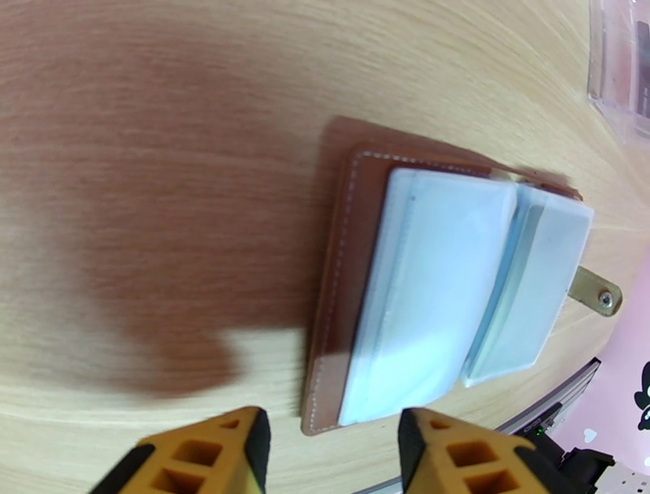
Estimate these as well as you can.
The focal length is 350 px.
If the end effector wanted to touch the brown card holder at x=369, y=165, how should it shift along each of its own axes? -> 0.3 in to the right, then 2.6 in up, then 0.9 in forward
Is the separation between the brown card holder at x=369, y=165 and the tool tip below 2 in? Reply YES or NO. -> NO
